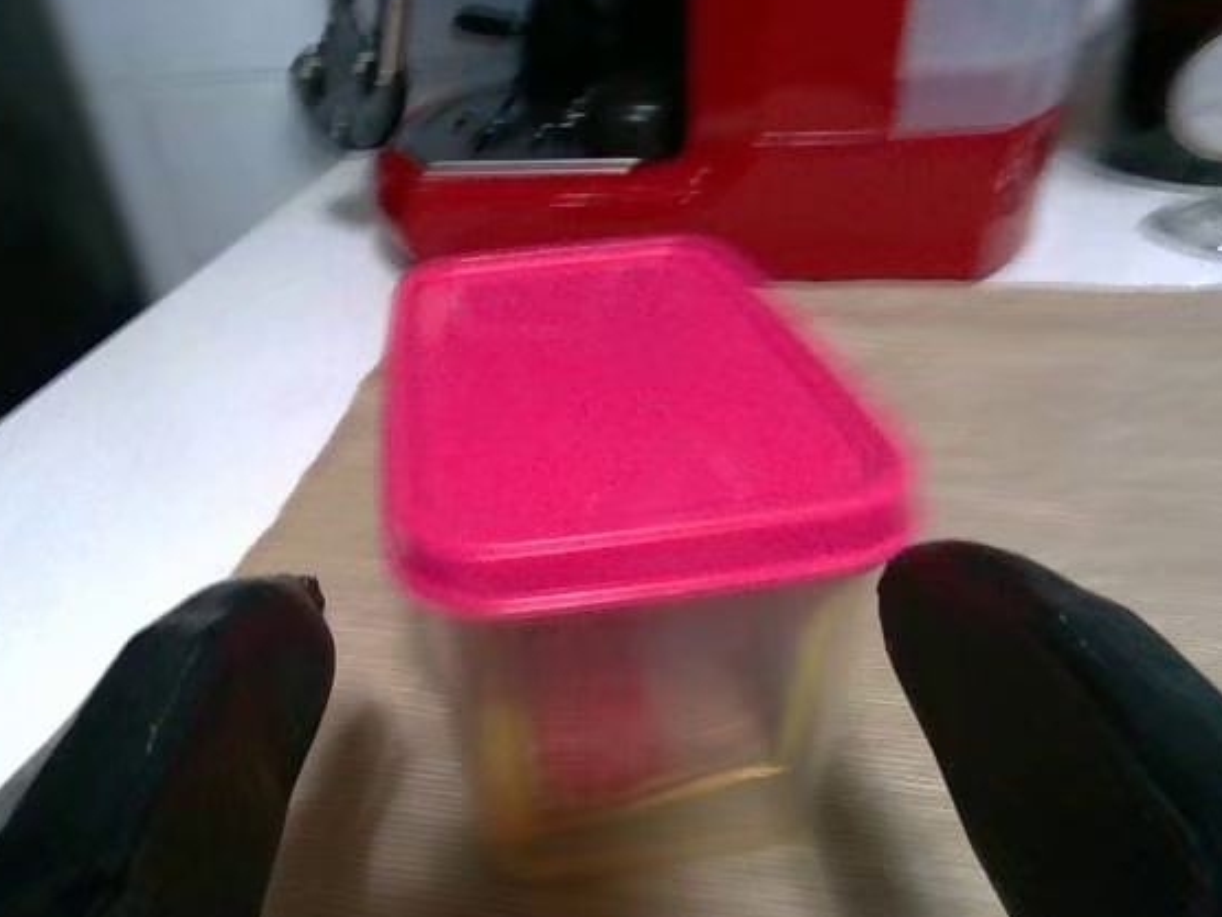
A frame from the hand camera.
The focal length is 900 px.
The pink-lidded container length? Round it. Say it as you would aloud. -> eleven centimetres
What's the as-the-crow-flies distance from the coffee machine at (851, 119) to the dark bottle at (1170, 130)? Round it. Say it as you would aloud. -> nineteen centimetres
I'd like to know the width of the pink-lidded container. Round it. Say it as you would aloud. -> six centimetres
